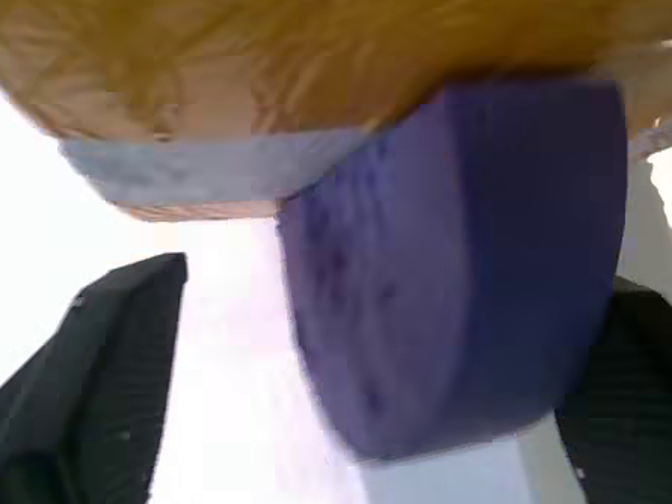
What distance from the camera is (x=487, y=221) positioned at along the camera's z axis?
0.202 ft

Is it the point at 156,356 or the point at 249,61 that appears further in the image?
the point at 156,356

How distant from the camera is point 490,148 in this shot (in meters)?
0.061

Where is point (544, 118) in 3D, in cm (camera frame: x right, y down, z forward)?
(2.1, -1.4, 6.2)

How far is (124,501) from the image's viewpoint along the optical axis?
0.243 ft

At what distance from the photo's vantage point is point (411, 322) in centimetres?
7.2

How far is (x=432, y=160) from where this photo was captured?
62 millimetres

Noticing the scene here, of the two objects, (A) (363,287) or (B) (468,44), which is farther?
(A) (363,287)

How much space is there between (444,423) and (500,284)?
0.020 meters

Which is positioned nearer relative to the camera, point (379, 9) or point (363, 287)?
point (379, 9)

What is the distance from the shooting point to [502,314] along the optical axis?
0.065 m

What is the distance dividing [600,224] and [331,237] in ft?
0.125

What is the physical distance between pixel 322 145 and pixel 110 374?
3.7 cm

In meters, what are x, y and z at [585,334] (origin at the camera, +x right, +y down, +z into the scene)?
(0.029, 0.010, 0.073)

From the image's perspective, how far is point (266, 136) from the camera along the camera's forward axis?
70 mm

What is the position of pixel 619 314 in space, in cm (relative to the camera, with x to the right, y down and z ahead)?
(3.4, 0.8, 7.5)

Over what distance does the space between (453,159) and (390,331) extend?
0.026 meters

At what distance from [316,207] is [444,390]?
0.039m

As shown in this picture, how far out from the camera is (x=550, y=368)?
0.072 metres

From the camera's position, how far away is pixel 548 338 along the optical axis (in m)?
0.070

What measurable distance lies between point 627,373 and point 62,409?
0.064 metres
